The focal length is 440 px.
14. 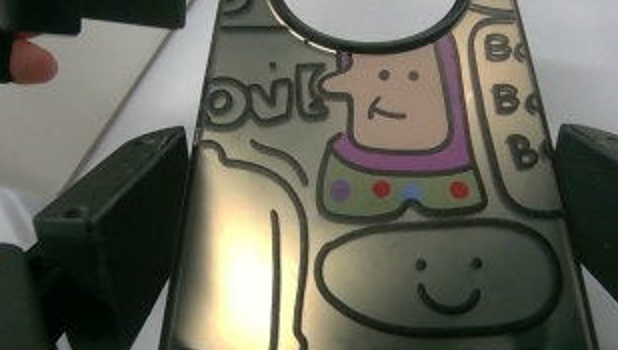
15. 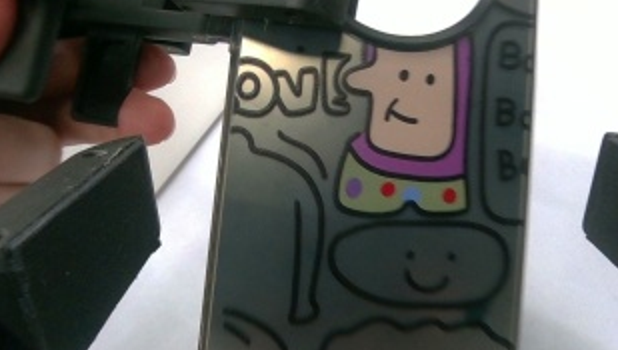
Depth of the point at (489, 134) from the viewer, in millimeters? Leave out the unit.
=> 102
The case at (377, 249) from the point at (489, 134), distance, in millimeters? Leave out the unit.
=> 38
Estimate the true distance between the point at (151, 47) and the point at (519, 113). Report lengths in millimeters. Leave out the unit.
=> 117
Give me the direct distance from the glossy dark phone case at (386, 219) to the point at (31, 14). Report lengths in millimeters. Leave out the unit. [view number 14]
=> 77
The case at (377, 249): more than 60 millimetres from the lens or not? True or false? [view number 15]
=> True.
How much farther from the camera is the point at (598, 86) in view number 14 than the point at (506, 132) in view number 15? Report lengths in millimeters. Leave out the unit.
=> 40
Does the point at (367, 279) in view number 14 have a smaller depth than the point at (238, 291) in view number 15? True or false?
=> True.
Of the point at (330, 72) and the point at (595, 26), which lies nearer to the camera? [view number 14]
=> point at (330, 72)
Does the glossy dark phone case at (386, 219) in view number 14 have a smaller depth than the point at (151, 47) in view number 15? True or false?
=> True.
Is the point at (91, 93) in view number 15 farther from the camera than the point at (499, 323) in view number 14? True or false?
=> True.
